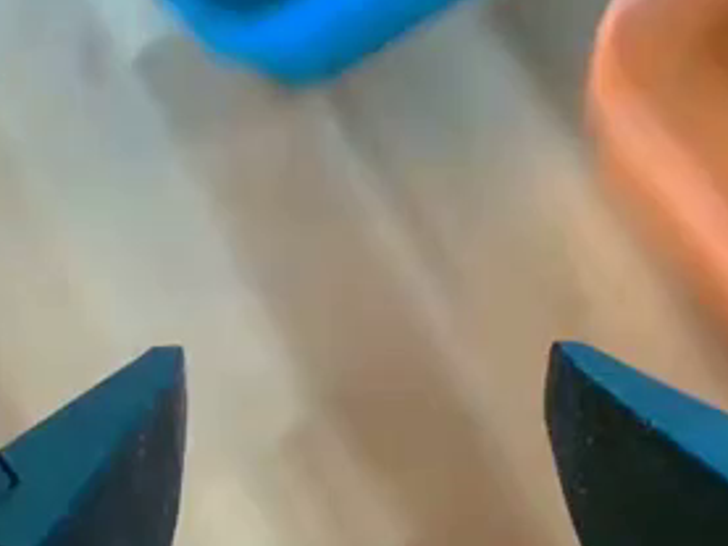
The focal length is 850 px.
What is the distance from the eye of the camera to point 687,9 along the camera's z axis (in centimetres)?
21.8

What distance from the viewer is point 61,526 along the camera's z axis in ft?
0.209

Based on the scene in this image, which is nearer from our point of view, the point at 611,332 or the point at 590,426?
the point at 590,426

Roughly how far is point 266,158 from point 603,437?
166 millimetres

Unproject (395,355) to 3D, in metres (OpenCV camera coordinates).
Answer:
(0.008, 0.022, 0.232)

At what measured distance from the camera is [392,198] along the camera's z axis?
0.237m

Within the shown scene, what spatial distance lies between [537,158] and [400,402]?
0.247 ft

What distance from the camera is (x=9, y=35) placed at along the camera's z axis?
0.835 ft

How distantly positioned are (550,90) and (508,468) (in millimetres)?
102

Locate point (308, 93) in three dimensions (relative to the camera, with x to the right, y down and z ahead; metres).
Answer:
(-0.016, -0.052, 0.242)

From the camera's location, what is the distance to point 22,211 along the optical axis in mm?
248

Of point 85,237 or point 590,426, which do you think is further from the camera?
point 85,237

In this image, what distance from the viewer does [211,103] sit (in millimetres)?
245

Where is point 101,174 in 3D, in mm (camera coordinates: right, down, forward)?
(-78, -29, 246)

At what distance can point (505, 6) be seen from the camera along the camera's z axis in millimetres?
238

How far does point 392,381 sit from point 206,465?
0.056m

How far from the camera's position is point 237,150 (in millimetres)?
243

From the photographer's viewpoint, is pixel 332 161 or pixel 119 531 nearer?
pixel 119 531

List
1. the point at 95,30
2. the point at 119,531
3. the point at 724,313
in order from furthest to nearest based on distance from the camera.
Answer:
the point at 95,30 > the point at 724,313 > the point at 119,531

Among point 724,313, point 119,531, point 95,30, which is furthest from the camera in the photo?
point 95,30

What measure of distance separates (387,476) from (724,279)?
99 mm

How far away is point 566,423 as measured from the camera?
101mm

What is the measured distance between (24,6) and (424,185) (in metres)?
0.137
